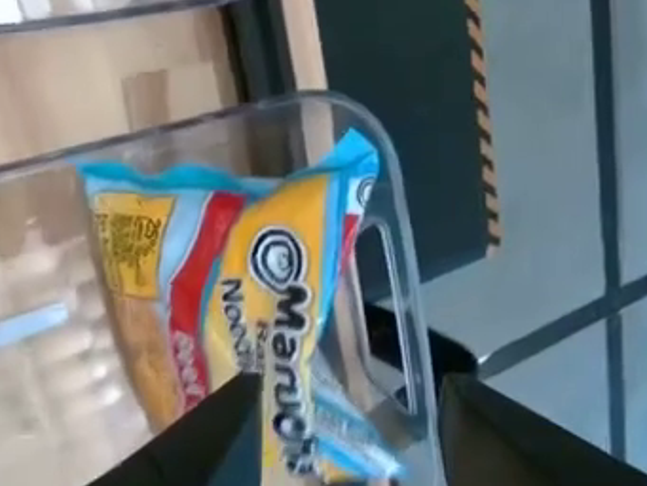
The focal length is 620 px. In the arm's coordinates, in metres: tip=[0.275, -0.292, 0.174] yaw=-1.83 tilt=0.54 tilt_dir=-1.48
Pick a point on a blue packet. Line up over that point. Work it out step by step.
Blue packet: pixel (234, 312)
Where the gripper would land: (140, 289)
Error right in the picture ≈ 0.022 m
Error up in the picture ≈ -0.004 m
Picture right, in the arm's axes = (cos(yaw), sin(yaw)) = (cos(-1.83), sin(-1.83)) = (-0.256, -0.967)
Picture up, in the arm's axes = (-sin(yaw), cos(yaw)) = (0.967, -0.256)
Move = error right × picture right + error up × picture up = 0.022 × (-0.256, -0.967) + (-0.004) × (0.967, -0.256) = (-0.009, -0.020) m
Target = tip + move = (0.275, -0.292) + (-0.009, -0.020) = (0.266, -0.312) m
Length of the move = √((-0.009)² + (-0.020)²) = 0.022 m
Lined up to begin with (within 0.02 m)? 0.022 ≥ 0.02, so no
